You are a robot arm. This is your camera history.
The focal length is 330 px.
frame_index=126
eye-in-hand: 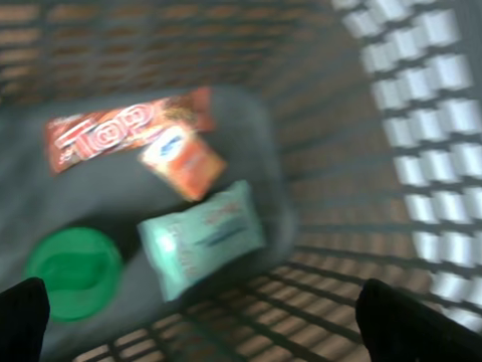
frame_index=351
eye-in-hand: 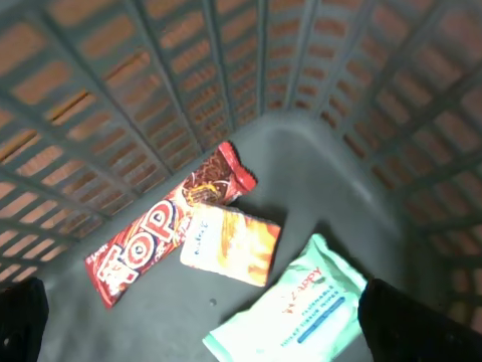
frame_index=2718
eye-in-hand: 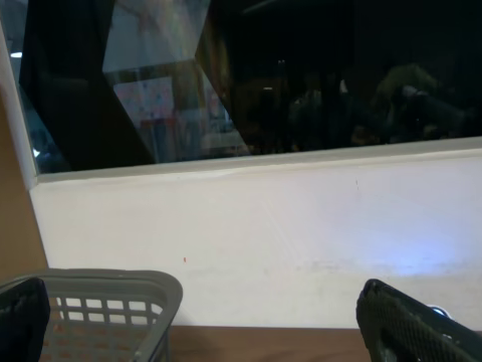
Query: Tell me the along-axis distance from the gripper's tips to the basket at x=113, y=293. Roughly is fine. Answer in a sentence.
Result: The approach-axis offset between the TCP and the basket at x=113, y=293 is 27 cm.
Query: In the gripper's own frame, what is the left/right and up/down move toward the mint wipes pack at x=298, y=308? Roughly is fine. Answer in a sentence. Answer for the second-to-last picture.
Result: The sideways and vertical offset from the gripper's axis to the mint wipes pack at x=298, y=308 is 8 cm to the right and 12 cm down.
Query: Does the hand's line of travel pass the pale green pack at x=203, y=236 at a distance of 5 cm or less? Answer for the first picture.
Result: no
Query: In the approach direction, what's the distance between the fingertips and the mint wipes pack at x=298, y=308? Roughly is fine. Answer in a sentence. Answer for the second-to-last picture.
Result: Depth-wise, along the approach, the mint wipes pack at x=298, y=308 lies in front of the fingers by 11 cm.
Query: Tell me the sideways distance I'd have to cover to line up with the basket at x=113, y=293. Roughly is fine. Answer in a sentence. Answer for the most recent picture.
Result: The lateral offset of the basket at x=113, y=293 from the gripper fingertips is 12 cm to the left.
